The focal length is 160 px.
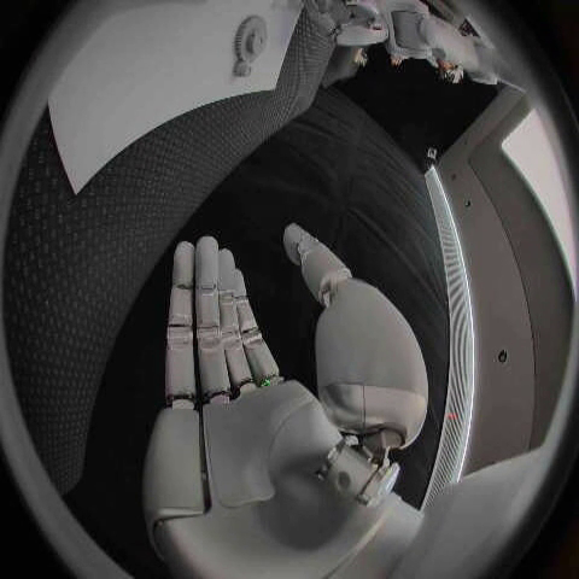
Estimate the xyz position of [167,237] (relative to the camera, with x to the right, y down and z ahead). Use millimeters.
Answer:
(-200, -72, 229)

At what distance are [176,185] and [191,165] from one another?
0.034 m

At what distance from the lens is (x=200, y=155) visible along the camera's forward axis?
20.6cm

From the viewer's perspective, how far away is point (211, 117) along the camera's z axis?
0.579 ft

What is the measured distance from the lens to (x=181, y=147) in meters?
0.160

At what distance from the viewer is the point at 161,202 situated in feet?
0.580

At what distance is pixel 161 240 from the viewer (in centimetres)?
21.6

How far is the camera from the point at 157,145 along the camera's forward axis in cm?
12.2

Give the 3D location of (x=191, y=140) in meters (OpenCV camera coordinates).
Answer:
(-0.131, -0.168, 0.168)

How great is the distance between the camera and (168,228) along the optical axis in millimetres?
222

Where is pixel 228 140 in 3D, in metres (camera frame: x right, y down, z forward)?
(-0.108, -0.231, 0.253)

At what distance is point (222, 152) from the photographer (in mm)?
258

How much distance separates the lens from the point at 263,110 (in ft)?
0.954
